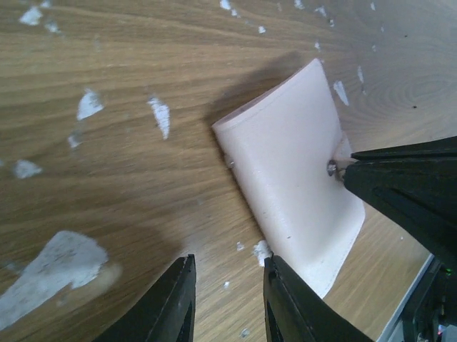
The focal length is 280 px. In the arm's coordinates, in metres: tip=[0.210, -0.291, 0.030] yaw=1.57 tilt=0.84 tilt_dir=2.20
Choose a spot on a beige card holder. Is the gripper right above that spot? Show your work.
Beige card holder: pixel (280, 140)
Where the gripper would land: (193, 260)
Error right in the picture: about 0.034 m
Error up in the picture: about 0.048 m
Picture right, in the arm's axes = (cos(yaw), sin(yaw)) = (cos(1.57), sin(1.57)) = (0.001, 1.000)
Picture up, in the arm's axes = (-sin(yaw), cos(yaw)) = (-1.000, 0.001)
Move = error right * picture right + error up * picture up = 0.034 * (0.001, 1.000) + 0.048 * (-1.000, 0.001) = (-0.048, 0.034) m
Goal = tip + move = (0.210, -0.291) + (-0.048, 0.034) = (0.162, -0.257) m
Length of the move = sqrt((-0.048)^2 + 0.034^2) = 0.059 m
Lined up (within 0.02 m)? 0.059 >= 0.02, so no
